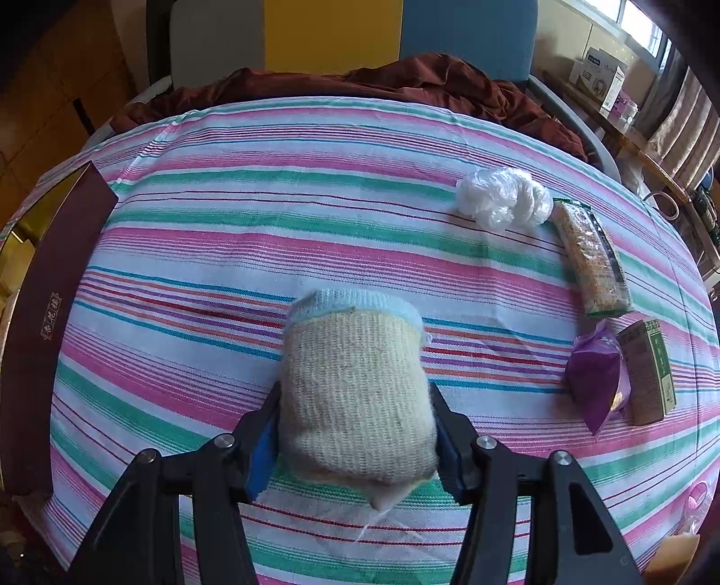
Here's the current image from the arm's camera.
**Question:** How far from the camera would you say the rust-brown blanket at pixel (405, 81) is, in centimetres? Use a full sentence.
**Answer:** The rust-brown blanket at pixel (405, 81) sits 30.1 cm from the camera.

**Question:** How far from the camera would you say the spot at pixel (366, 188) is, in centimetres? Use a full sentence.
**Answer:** The spot at pixel (366, 188) sits 17.5 cm from the camera.

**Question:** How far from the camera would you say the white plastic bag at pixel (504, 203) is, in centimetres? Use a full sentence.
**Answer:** The white plastic bag at pixel (504, 203) sits 13.9 cm from the camera.

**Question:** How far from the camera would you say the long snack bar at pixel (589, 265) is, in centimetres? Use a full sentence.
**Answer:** The long snack bar at pixel (589, 265) sits 13.4 cm from the camera.

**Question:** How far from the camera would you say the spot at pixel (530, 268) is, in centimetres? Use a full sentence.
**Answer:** The spot at pixel (530, 268) sits 15.2 cm from the camera.

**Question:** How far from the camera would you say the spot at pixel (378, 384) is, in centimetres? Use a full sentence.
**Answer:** The spot at pixel (378, 384) sits 8.9 cm from the camera.

